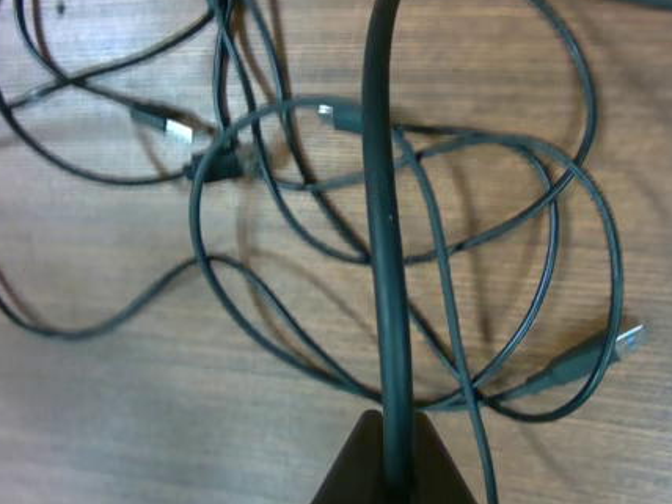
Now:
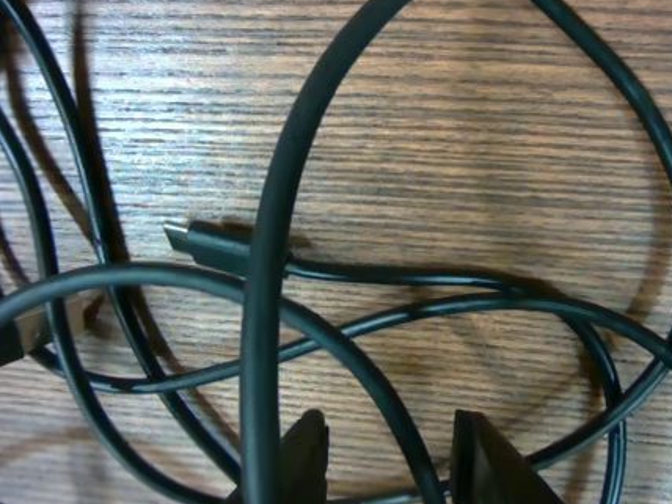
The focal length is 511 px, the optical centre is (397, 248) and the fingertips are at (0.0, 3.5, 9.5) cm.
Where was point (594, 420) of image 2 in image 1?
[539, 198]
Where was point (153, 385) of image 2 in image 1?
[309, 185]
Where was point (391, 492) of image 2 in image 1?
[431, 252]
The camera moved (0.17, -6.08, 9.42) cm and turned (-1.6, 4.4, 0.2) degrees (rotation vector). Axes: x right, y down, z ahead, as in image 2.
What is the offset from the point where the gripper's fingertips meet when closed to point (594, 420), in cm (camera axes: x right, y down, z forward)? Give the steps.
Same point in image 1: (539, 198)
Lens distortion: small
With the camera's turn undone = (539, 198) rotated by (1.6, -4.4, -0.2) degrees = (498, 184)
Disparity in y = 184 − 420 = -236 px
Pixels from centre = 184 − 248 = -64 px
Depth = (focal length × move down − pixels from centre × move ahead) / disparity = (511 × (-6.08) − (-64) × 9.42) / (-236) = (-3106.88 − (-602.88)) / (-236) = -2504 / (-236) = 10.6 cm
Right of the camera = (x − centre x) × depth / focal length = (594 − 397) × 10.6 / 511 = 4.1 cm
Down from the camera = (y − centre y) × depth / focal length = (420 − 248) × 10.6 / 511 = 3.6 cm
Offset = (right, down, depth) − fingertips = (4.1, 3.6, 10.6) − (0.0, 3.5, 9.5) = (4.1, 0.1, 1.1) cm
If I closed now, would that point be between the fingertips? maybe
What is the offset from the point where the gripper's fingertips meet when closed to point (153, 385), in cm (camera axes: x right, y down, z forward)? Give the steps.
Same point in image 1: (309, 185)
Lens distortion: small
With the camera's turn undone = (309, 185) rotated by (1.6, -4.4, -0.2) degrees = (267, 170)
Disparity in y = 170 − 385 = -215 px
Pixels from centre = 170 − 248 = -78 px
Depth = (focal length × move down − pixels from centre × move ahead) / disparity = (511 × (-6.08) − (-78) × 9.42) / (-215) = (-3106.88 − (-734.76)) / (-215) = -2372.12 / (-215) = 11.0 cm
Right of the camera = (x − centre x) × depth / focal length = (153 − 397) × 11.0 / 511 = -5.3 cm
Down from the camera = (y − centre y) × depth / focal length = (385 − 248) × 11.0 / 511 = 2.9 cm
Offset = (right, down, depth) − fingertips = (-5.3, 2.9, 11.0) − (0.0, 3.5, 9.5) = (-5.3, -0.6, 1.5) cm
If I closed now, would that point be between the fingertips? no
